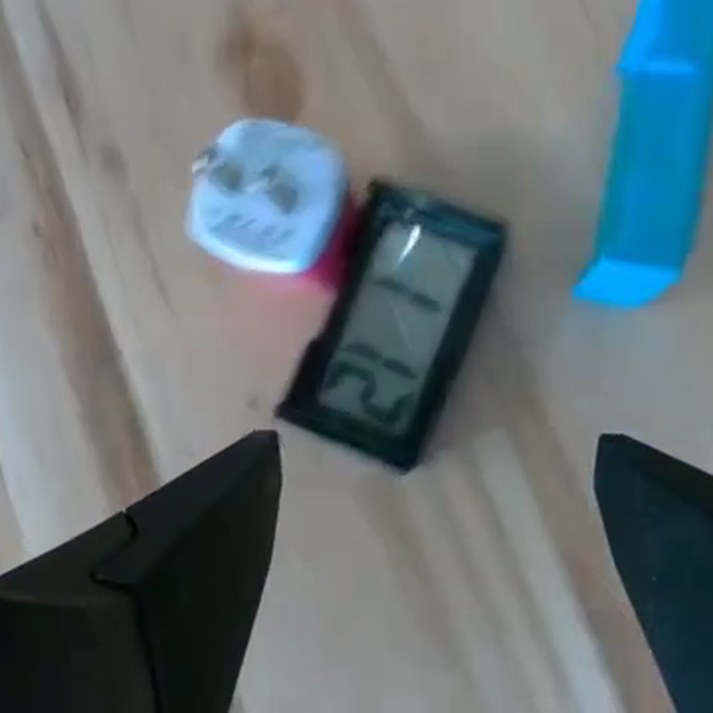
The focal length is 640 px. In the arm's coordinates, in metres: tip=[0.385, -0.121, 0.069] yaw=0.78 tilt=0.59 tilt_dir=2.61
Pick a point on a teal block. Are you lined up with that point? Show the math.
Teal block: at (654, 147)
Spot straight below the gripper: (462, 483)
Gap right in the image: about 0.041 m
Gap up in the image: about 0.062 m
Image right, in the arm's axes = (cos(yaw), sin(yaw)) = (cos(0.78), sin(0.78)) = (0.711, 0.703)
Image up, in the arm's axes = (-sin(yaw), cos(yaw)) = (-0.703, 0.711)
Move = gap right * image right + gap up * image up = 0.041 * (0.711, 0.703) + 0.062 * (-0.703, 0.711) = (-0.014, 0.073) m
New position = tip + move = (0.385, -0.121) + (-0.014, 0.073) = (0.371, -0.048) m
Length of the move = sqrt((-0.014)^2 + 0.073^2) = 0.074 m
Lined up (within 0.02 m)? 0.074 >= 0.02, so no
